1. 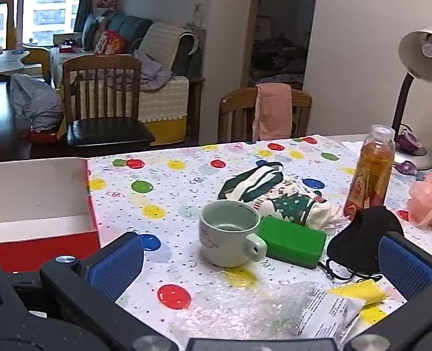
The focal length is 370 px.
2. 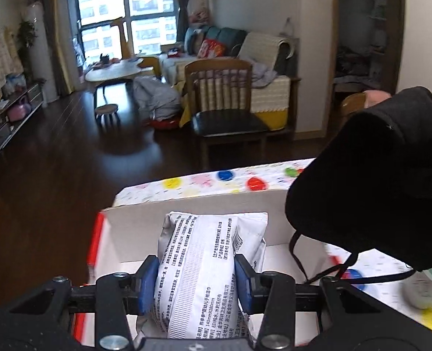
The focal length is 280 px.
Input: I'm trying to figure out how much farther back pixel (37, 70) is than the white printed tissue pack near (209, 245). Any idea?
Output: 329 cm
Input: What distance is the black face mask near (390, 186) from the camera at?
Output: 14 cm
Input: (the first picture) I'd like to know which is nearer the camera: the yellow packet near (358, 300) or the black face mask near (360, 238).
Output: the yellow packet
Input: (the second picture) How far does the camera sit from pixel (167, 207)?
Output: 36 cm
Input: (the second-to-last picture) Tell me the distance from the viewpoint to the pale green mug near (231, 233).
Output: 50 cm
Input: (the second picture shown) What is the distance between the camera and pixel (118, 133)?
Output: 260 cm
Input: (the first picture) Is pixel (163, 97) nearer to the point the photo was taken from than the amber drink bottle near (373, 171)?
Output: no
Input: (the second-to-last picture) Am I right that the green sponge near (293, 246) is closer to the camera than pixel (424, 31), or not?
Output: yes
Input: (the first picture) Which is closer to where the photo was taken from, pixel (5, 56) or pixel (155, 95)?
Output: pixel (155, 95)
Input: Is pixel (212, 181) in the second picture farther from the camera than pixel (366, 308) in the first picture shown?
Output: yes
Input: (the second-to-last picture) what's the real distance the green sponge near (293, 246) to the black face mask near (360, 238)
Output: 10 cm
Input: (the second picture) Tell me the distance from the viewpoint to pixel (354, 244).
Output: 18 cm
